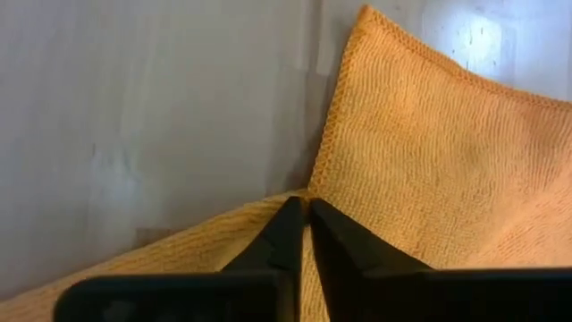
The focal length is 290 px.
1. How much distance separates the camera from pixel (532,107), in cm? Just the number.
14.8
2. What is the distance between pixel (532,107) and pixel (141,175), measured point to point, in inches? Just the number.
7.3
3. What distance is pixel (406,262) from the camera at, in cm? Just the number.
6.2
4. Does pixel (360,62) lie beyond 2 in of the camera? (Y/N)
Y.
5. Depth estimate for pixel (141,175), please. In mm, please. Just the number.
94
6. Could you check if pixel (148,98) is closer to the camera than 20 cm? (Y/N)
Y.
